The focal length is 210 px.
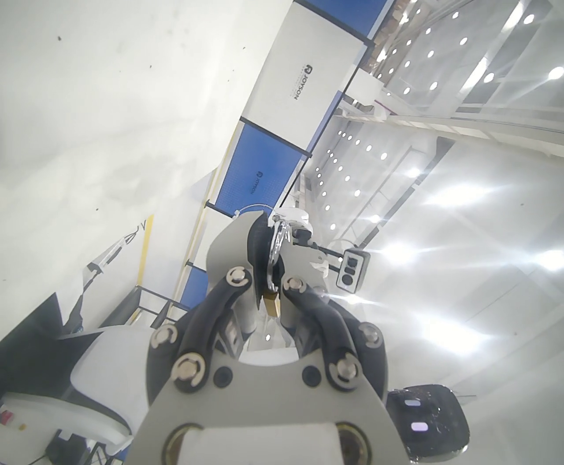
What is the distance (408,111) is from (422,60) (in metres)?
1.506

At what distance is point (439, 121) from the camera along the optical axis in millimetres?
5032

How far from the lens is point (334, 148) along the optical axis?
8.794 metres

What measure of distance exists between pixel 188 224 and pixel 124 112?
134.77 inches

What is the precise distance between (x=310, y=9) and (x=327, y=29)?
280mm

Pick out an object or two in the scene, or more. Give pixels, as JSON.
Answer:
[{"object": "lock", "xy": [274, 305]}]

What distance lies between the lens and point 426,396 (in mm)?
498

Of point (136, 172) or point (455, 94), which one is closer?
point (136, 172)

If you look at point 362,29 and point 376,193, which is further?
point 376,193

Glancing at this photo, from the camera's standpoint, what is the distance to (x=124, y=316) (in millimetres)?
2327

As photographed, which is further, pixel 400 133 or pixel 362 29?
pixel 400 133

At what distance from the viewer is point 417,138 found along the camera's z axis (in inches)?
223.48

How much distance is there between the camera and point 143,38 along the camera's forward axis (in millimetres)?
166

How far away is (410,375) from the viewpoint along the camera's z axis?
4738 millimetres

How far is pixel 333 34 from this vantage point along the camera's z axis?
7.411 feet

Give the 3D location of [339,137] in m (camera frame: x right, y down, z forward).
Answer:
(2.715, -3.899, 8.561)

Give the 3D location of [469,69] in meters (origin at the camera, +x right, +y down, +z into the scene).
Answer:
(4.473, -3.730, 4.326)

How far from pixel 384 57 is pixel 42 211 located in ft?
32.473
